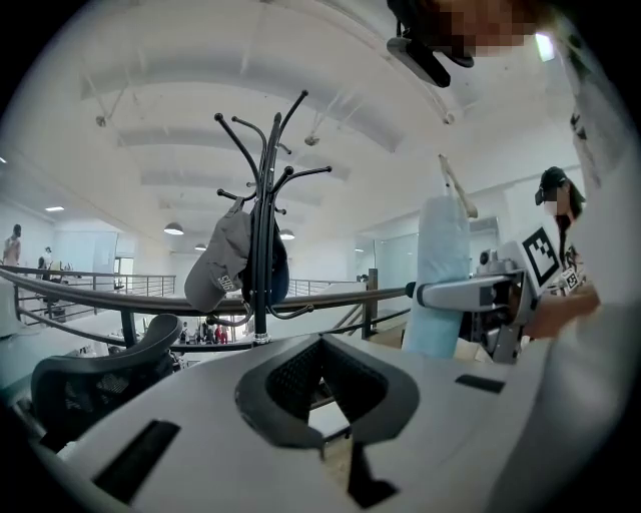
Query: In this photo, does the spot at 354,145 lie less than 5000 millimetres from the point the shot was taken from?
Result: Yes
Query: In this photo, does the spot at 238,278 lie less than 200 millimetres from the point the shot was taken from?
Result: No
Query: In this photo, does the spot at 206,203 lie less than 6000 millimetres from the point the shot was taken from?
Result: Yes
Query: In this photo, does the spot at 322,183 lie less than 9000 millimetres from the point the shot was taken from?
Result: Yes
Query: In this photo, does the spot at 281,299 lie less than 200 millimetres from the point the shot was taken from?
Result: No
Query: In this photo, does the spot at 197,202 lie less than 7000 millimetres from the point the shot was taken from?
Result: Yes
